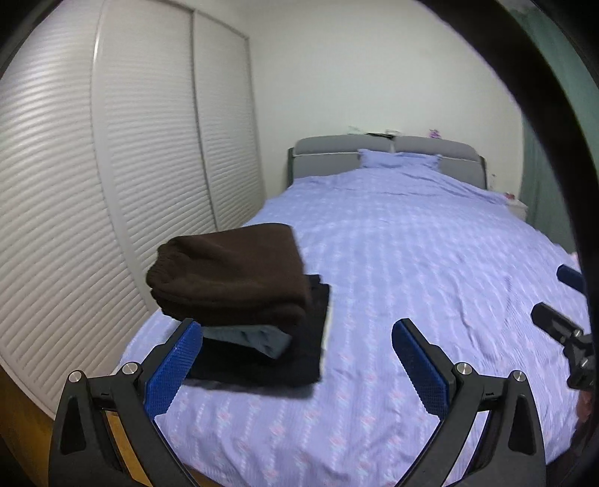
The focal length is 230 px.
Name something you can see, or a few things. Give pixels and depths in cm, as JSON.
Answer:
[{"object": "pillow", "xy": [397, 159], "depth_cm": 169.4}, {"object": "bed", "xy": [411, 263], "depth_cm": 63.3}, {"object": "grey headboard", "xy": [331, 163], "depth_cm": 193.2}]

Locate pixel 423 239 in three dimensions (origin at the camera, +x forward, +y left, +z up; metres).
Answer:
(0.751, -0.453, 0.057)

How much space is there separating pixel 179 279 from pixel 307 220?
768 millimetres

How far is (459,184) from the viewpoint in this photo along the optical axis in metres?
1.384

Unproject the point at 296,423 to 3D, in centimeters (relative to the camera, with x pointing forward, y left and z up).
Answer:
(29.5, 0.3, -26.3)

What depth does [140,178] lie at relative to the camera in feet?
3.425

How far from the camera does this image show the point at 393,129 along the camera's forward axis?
1.866 metres

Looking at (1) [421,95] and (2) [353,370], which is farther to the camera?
(1) [421,95]

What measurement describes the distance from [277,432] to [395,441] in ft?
0.602

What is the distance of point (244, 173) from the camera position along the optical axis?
6.914 ft

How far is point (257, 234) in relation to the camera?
0.387 metres

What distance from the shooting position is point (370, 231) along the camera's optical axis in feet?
2.785

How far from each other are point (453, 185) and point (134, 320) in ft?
7.560

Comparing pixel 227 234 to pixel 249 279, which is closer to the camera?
pixel 249 279

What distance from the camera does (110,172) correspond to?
83.9 centimetres

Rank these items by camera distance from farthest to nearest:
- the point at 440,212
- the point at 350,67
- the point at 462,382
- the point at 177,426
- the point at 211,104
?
1. the point at 350,67
2. the point at 211,104
3. the point at 440,212
4. the point at 177,426
5. the point at 462,382

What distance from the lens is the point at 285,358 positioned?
0.342 meters

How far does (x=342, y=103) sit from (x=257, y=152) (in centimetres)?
104.1
